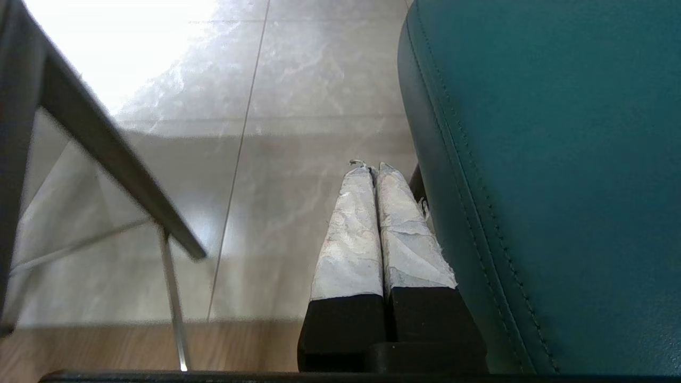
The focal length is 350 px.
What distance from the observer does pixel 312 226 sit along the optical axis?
84.6cm

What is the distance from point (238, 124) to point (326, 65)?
1.312ft

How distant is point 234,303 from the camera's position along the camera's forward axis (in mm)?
730

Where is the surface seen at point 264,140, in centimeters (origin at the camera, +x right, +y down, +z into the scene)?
(-22.5, -16.6, 101.2)

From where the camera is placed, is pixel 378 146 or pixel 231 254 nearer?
pixel 231 254

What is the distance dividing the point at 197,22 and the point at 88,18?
1.475 feet

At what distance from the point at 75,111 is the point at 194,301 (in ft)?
1.50

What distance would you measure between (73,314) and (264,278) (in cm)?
38.5

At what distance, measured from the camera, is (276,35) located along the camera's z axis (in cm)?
134.6

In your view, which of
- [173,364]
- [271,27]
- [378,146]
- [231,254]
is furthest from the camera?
[271,27]

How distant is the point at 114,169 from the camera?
0.49m

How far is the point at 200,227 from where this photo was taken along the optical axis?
838 mm

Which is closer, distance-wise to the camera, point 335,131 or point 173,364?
point 173,364

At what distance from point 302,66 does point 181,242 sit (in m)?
0.80

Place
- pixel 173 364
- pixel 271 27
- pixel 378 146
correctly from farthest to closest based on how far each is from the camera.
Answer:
pixel 271 27 > pixel 378 146 > pixel 173 364

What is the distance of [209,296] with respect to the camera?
0.73 metres

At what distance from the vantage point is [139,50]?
1.27m

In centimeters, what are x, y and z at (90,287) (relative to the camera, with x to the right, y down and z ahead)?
(-53.6, 19.3, 73.3)

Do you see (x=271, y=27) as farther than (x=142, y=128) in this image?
Yes

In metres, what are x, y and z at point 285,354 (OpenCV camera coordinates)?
(-0.107, 0.306, 0.671)

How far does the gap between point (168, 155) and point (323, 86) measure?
1.736ft

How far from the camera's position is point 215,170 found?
3.096 ft

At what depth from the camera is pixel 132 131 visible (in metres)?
1.02
